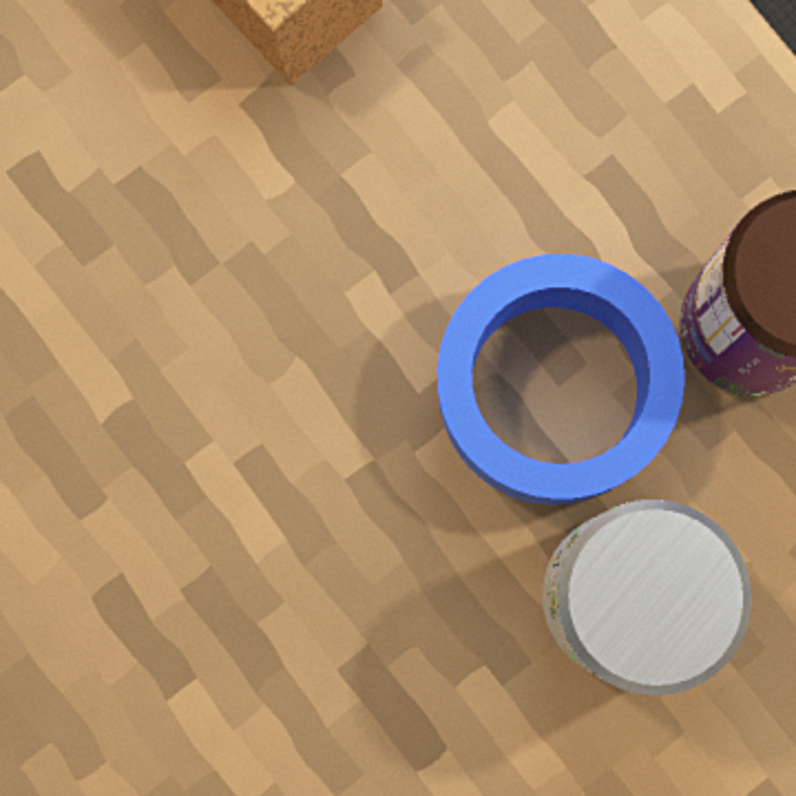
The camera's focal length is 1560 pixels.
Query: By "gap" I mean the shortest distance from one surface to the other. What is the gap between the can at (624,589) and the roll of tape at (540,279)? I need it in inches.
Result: around 0.3 inches
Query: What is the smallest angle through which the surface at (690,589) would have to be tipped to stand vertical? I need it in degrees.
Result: around 90 degrees
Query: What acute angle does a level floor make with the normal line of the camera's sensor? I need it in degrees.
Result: around 83 degrees
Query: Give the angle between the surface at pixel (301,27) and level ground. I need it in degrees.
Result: around 90 degrees
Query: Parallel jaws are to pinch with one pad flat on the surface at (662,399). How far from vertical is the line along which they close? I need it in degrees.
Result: around 0 degrees
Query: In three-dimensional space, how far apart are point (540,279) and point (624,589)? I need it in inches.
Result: around 5.8 inches
